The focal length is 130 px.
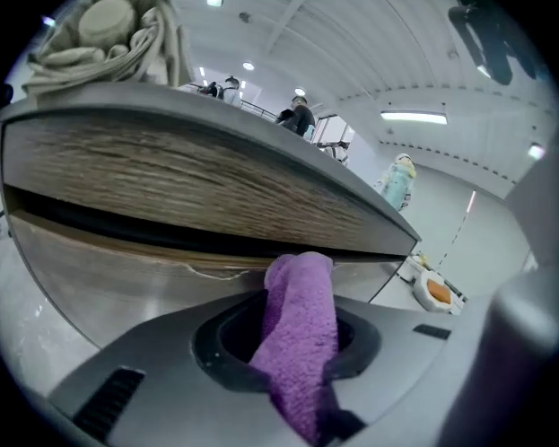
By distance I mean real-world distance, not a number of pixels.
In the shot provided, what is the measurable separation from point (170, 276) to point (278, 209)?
0.294 ft

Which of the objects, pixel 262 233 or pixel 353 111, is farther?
pixel 353 111

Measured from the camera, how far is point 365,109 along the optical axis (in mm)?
2099

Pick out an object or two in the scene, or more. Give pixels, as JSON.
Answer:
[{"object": "door", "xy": [123, 275]}]

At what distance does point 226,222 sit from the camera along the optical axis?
7.5 centimetres

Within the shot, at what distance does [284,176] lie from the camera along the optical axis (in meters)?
0.072

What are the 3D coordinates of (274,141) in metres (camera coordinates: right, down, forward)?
(-0.003, -0.040, 0.060)

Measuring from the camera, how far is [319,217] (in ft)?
0.322

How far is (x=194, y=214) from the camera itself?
6.6 cm

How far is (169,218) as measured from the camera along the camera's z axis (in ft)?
0.199

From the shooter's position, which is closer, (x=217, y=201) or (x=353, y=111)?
(x=217, y=201)

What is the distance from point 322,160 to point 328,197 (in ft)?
0.089

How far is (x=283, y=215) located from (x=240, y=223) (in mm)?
28

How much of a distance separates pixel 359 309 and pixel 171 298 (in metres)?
0.136

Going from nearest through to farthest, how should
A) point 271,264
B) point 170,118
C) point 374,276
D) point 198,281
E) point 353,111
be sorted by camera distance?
point 170,118 → point 198,281 → point 271,264 → point 374,276 → point 353,111

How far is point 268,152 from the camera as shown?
62 mm

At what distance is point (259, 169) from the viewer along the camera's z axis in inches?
2.58

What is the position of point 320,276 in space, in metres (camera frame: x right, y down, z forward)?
(0.026, 0.034, 0.081)
